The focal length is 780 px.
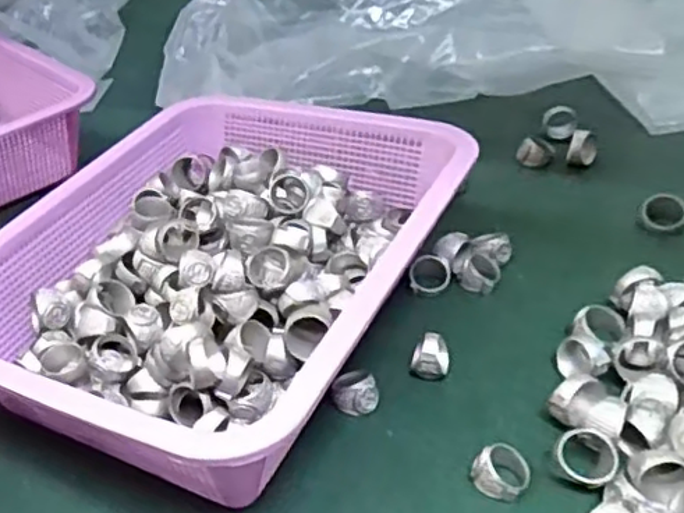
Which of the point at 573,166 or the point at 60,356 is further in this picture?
the point at 573,166

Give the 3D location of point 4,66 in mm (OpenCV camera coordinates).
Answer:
(-320, -182, 700)

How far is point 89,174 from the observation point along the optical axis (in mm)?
479

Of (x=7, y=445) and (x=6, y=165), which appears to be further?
(x=6, y=165)

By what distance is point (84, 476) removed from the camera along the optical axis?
0.397 meters

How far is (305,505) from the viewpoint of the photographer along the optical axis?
1.230ft

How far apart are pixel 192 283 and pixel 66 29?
1.891 ft

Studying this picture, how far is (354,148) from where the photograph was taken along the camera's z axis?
53.1 cm

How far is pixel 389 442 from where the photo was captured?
0.405m

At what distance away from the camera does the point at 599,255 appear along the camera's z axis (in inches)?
21.32

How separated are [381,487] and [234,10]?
0.609 metres

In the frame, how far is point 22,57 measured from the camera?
0.683 metres

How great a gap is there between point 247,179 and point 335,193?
0.063 m

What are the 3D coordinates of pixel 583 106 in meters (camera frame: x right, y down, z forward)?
(0.191, -0.122, 0.688)

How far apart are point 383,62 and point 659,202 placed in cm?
23.1

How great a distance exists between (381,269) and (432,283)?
0.400 feet

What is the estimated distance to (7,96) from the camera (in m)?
0.698

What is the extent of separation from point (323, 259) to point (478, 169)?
0.206 meters

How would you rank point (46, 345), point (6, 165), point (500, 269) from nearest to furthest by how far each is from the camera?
point (46, 345)
point (500, 269)
point (6, 165)

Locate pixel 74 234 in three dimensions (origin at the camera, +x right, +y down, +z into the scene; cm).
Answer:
(-16.8, -1.4, 46.8)

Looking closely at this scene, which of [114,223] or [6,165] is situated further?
[6,165]

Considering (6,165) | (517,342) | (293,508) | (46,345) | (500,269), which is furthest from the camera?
(6,165)

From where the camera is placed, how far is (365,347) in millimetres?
457
